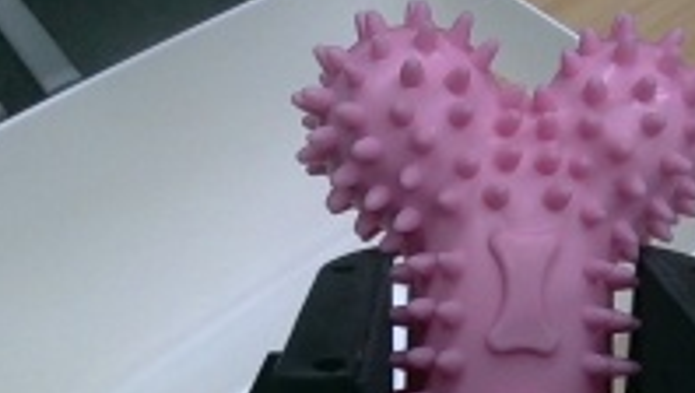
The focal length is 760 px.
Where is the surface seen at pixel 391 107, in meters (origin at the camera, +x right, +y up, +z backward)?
(0.005, 0.010, -0.089)

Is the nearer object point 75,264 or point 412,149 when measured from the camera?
point 412,149

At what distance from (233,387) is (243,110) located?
125 millimetres

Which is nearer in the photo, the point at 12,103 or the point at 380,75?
the point at 380,75

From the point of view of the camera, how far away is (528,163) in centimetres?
8.7

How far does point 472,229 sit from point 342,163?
0.76 inches

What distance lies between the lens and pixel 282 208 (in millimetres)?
357

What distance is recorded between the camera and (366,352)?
0.248ft

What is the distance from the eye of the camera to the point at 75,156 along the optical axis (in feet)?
0.929

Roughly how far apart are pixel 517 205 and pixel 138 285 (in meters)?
0.270

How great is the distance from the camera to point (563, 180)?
3.38 inches

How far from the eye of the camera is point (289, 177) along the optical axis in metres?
0.349

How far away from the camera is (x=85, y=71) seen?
1520 millimetres

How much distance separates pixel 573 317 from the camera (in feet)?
0.269

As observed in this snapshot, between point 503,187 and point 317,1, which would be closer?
point 503,187

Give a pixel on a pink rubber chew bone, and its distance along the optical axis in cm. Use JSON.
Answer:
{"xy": [517, 373], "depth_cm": 8.0}

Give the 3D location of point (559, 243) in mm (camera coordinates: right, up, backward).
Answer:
(24, -5, -84)

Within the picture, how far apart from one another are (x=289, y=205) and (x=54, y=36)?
138.0 cm
